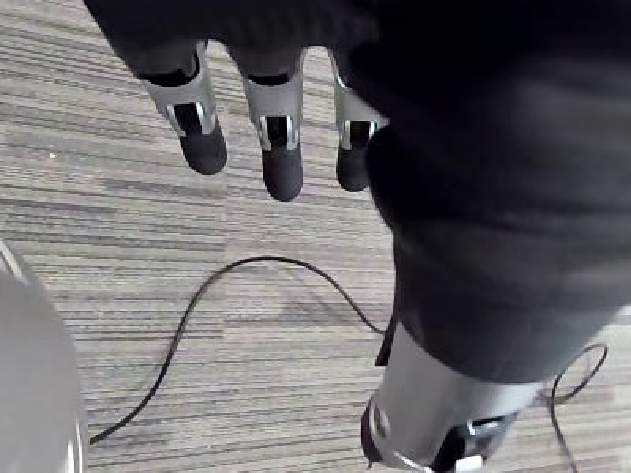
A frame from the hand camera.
How far does the camera sit from the surface at 216,246?
(1) 610 millimetres (2) 429 millimetres (3) 212 millimetres (4) 302 millimetres
(1) 610 millimetres

Is distance camera to the surface at 141,366 smaller than 700 millimetres?
(1) Yes (2) No
(1) Yes

Does the surface at 530,445 appear deeper in the image than the surface at 111,242?
(1) Yes (2) No
(1) Yes

Need depth of the surface at 7,401 from the camera.
(1) 663 millimetres (2) 260 millimetres (3) 415 millimetres (4) 163 millimetres
(4) 163 millimetres

